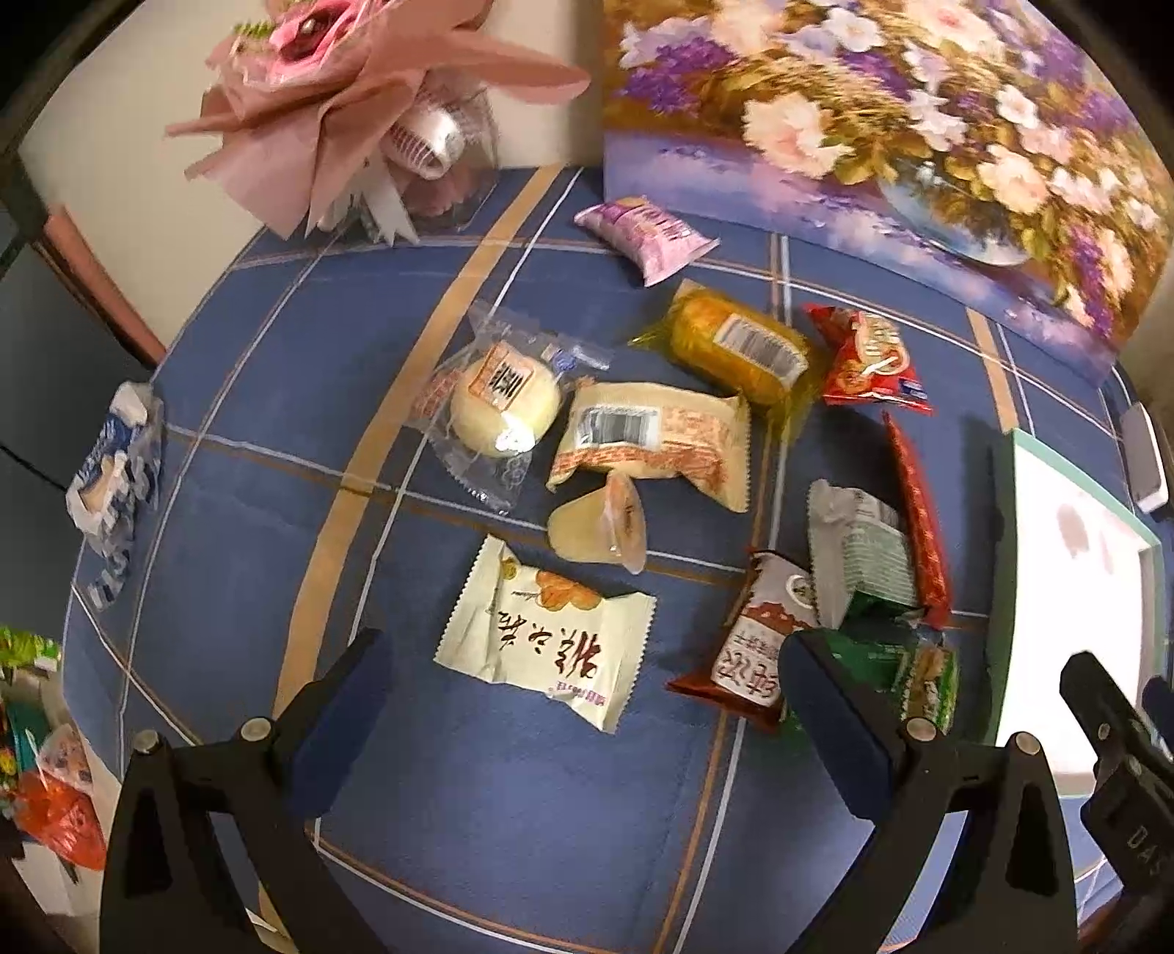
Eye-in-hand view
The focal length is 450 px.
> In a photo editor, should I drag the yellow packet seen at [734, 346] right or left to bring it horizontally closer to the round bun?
left
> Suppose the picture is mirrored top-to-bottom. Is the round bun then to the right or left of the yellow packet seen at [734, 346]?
left
